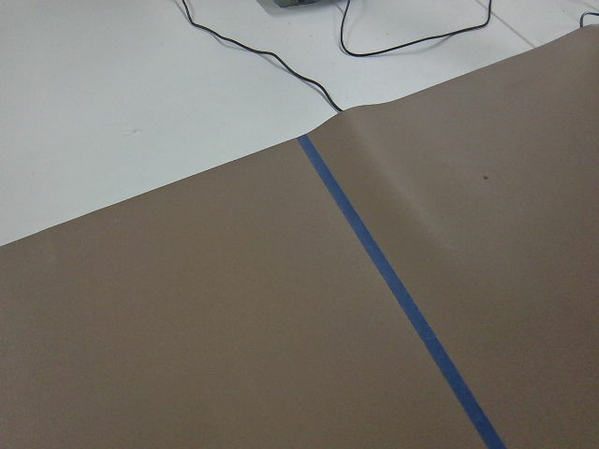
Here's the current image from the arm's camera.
From this vantage point, how far off is the point at (241,386)? Answer: About 294 mm
What is the distance between the camera and the point at (49,23)? Answer: About 704 mm
Is the point at (569,63) out past 1000 mm from the camera? Answer: No
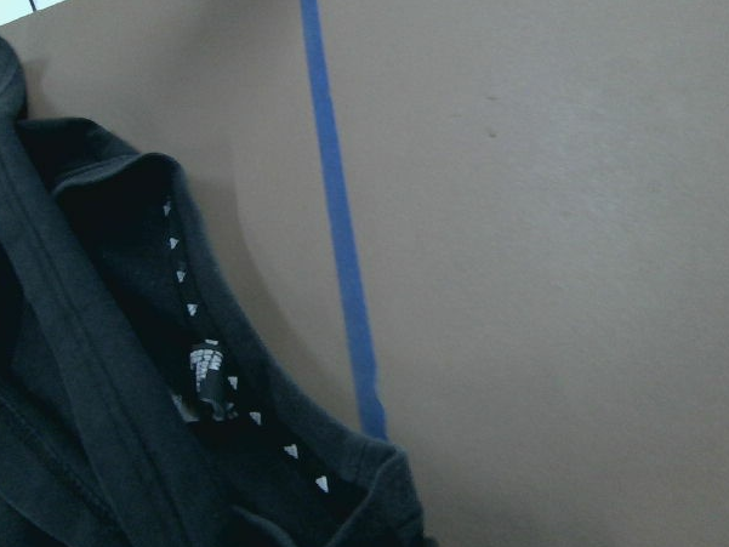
From this vantage point, how far off is the point at (198,358)? Answer: About 221 mm
What is the distance between the camera and the point at (704,324)? Answer: About 194 mm
Is the point at (112,305) out past 120 mm from the camera? Answer: Yes
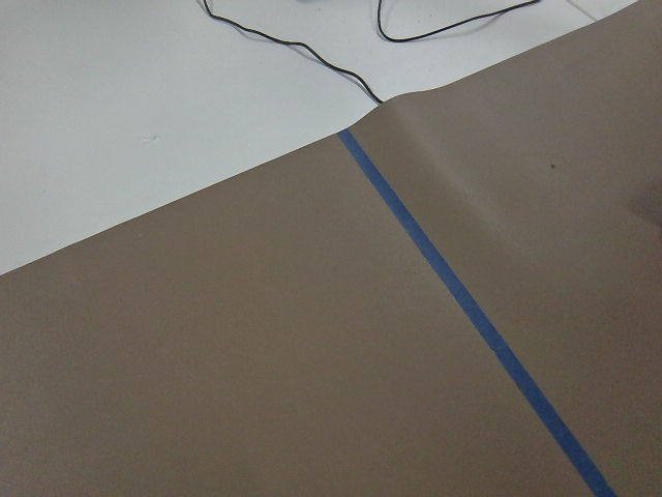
From this vantage point, how far off is the point at (558,241)? Answer: About 333 mm
What is the distance between the camera and the point at (615,374)? Answer: About 284 mm
Is the point at (41,75) out past 1000 mm from the camera? Answer: No
